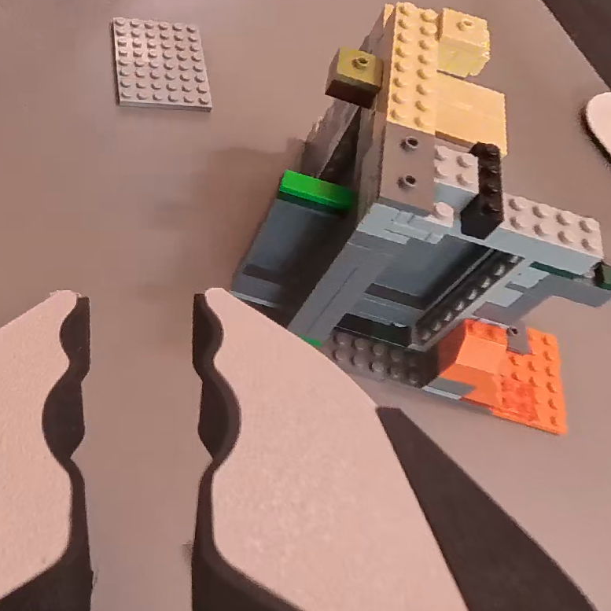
Question: camera to the flat grey studded plate at pixel column 159, row 64 distance pls
1) 13.2 inches 2) 6.1 inches
Answer: 1

Question: What's the camera-distance offset of the multicoloured brick build at pixel column 425, row 207 beyond pixel column 38, row 528?
1) 9.6 inches 2) 17.8 inches 3) 5.2 inches
Answer: 3

Question: How much further away from here is pixel column 535, row 80 than pixel column 52, row 318?
1) 24.4 inches 2) 3.9 inches 3) 7.2 inches 4) 13.2 inches
Answer: 4

